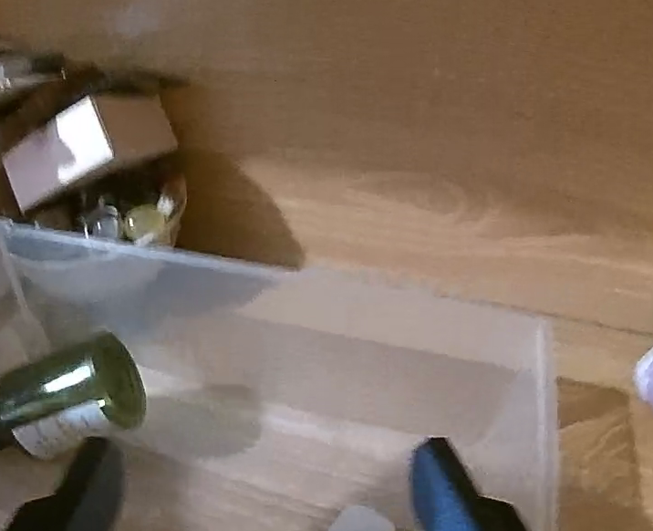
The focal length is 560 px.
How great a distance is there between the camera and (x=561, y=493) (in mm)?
221

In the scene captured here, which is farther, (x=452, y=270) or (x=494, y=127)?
(x=452, y=270)

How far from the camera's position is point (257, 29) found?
0.278 m

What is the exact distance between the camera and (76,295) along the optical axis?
0.256 metres

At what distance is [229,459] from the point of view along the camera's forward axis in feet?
0.755

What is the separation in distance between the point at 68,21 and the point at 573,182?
30.5 centimetres

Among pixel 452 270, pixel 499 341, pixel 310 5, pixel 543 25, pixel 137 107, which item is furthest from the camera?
pixel 452 270

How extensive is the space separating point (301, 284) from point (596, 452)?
0.164 meters

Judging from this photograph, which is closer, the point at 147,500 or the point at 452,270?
the point at 147,500

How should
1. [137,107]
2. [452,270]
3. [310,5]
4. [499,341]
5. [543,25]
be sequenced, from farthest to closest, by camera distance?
[452,270], [137,107], [310,5], [543,25], [499,341]

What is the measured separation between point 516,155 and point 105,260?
20.8 centimetres

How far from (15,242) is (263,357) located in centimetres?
13.5

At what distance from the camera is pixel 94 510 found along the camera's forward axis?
90 millimetres

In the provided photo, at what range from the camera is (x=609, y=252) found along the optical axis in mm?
289

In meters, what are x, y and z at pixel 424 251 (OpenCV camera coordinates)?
(0.057, -0.009, 0.323)

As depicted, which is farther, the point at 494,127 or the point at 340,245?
the point at 340,245

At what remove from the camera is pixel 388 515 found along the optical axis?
21.2 centimetres

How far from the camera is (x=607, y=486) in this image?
222mm

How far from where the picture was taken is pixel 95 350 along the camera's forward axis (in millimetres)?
210

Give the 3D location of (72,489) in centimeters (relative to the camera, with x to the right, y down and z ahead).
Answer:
(-4.5, 4.0, 8.8)

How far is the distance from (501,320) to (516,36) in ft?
0.459

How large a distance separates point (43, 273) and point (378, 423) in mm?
177

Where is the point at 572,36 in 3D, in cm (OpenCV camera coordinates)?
(12.0, -11.0, 23.7)
